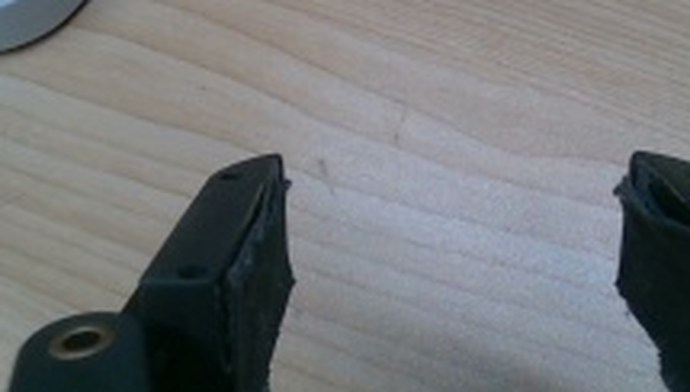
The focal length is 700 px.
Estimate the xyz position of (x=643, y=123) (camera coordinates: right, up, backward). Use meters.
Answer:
(0.067, 0.016, -0.152)

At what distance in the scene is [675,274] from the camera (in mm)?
80

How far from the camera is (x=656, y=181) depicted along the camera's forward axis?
0.087m

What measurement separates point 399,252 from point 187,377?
0.246ft

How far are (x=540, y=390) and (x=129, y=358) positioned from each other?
85mm

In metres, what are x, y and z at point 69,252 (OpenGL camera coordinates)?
(-0.056, -0.011, -0.148)

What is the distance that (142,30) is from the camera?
176mm

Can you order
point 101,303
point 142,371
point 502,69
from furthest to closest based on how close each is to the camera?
1. point 502,69
2. point 101,303
3. point 142,371

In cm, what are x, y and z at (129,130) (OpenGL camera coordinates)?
(-4.8, 1.5, -16.1)

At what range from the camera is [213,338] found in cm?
7.1

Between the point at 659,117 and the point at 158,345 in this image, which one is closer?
the point at 158,345

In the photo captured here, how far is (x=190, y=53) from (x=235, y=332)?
11.3cm

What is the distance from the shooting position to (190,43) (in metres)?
0.173

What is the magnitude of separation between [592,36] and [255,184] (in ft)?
0.358

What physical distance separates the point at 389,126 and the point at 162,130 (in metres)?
0.052

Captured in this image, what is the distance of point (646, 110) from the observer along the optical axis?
15.4 centimetres

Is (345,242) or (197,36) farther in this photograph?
(197,36)

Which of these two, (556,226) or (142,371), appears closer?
(142,371)

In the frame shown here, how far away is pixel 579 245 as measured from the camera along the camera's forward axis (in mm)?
140

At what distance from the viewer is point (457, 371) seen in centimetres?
13.0

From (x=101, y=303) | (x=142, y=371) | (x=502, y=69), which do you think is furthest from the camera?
(x=502, y=69)

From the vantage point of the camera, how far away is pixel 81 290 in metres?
0.143
